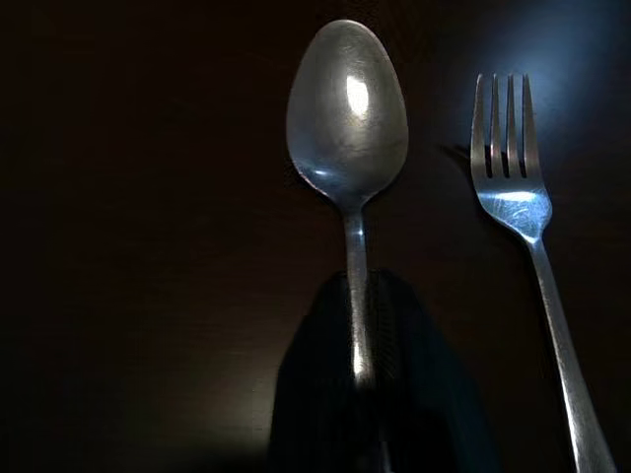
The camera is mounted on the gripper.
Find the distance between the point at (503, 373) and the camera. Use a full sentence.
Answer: In this image, the depth of the point at (503, 373) is roughly 10.0 centimeters.
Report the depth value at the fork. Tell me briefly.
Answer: The fork appears at a camera distance of 12.4 centimeters.
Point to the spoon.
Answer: (348, 129)
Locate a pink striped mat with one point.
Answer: I can't answer that: there isn't a pink striped mat in the photo.
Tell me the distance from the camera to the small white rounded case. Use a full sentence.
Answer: I can't find the small white rounded case in this picture.
